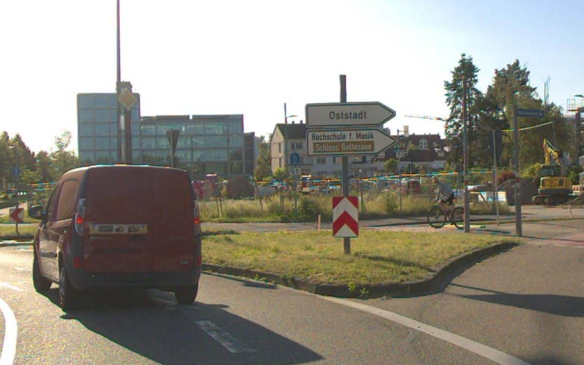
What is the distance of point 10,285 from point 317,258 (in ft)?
18.1

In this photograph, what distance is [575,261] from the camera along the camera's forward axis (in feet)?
54.7

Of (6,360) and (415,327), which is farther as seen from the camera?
(415,327)

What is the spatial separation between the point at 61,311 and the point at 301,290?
3.51m

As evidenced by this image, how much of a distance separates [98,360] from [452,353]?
311 centimetres

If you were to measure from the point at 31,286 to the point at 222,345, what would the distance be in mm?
6690

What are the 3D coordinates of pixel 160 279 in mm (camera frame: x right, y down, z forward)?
(-1591, 1132, 10997)

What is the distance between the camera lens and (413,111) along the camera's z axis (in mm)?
17140

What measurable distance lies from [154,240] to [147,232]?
0.13m

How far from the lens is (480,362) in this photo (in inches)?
298

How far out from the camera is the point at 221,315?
34.1 ft

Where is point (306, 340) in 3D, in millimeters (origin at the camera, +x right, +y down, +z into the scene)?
(140, 1455, 8619)

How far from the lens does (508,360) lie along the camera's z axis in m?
7.46

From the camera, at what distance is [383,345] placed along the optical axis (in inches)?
329

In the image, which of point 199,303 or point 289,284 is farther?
point 289,284

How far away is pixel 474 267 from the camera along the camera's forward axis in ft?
51.9

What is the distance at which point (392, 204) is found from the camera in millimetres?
38414

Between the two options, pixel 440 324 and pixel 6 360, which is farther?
pixel 440 324

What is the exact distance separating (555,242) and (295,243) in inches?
251

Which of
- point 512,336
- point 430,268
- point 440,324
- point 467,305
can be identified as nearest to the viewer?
point 512,336

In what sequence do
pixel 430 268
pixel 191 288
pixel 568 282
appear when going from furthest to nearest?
1. pixel 430 268
2. pixel 568 282
3. pixel 191 288

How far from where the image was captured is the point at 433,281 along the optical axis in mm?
13418

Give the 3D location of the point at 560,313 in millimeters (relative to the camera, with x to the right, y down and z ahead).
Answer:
(3111, 1452, 10199)
